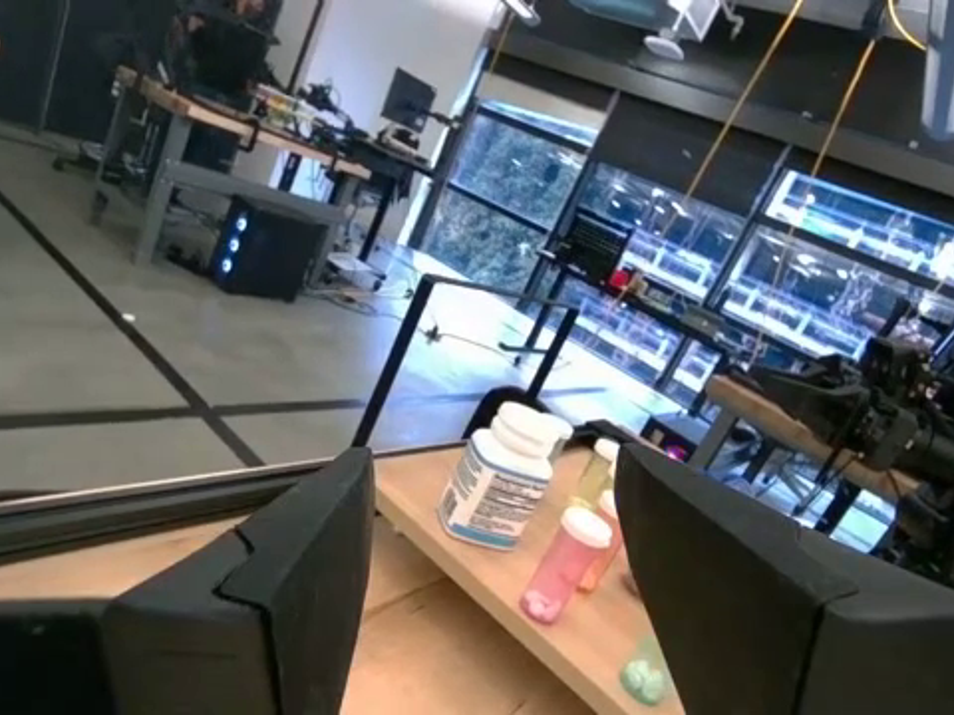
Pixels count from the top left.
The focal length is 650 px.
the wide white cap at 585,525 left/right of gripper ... right
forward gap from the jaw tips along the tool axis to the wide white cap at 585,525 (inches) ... 7.5
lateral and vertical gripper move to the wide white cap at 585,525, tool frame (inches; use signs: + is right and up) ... 2.6, -5.4
